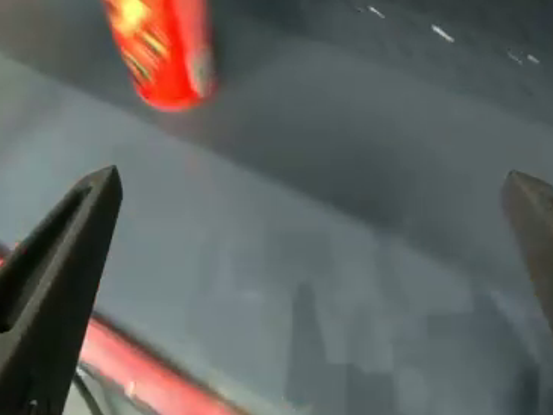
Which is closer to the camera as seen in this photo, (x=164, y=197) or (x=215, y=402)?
(x=215, y=402)

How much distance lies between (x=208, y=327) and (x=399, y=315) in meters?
0.120

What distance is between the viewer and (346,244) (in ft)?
1.106

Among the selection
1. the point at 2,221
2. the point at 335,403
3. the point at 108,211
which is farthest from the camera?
the point at 2,221

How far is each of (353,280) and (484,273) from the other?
3.36 inches

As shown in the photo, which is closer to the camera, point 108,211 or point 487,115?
point 108,211

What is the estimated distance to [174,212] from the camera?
0.358 m

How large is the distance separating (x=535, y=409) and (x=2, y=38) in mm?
536

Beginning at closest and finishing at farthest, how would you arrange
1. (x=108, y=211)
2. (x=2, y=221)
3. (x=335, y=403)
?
(x=108, y=211) → (x=335, y=403) → (x=2, y=221)

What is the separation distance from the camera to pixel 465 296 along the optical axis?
314 millimetres

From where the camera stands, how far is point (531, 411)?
0.277 meters

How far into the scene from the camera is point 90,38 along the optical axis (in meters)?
0.470

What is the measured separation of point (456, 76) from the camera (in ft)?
1.245

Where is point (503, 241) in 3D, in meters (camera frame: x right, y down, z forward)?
(0.155, 0.023, 0.333)

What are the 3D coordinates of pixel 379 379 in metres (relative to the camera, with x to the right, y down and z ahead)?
(0.061, 0.101, 0.290)

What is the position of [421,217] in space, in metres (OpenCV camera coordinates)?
(0.102, 0.007, 0.346)

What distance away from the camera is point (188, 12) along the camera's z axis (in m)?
0.330

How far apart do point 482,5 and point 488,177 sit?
12.1cm

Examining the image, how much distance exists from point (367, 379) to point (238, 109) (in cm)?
23.3

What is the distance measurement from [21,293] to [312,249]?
0.261 metres

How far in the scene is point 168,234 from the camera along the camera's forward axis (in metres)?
0.349

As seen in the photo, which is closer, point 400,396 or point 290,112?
point 400,396

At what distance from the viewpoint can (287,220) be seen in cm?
35.0
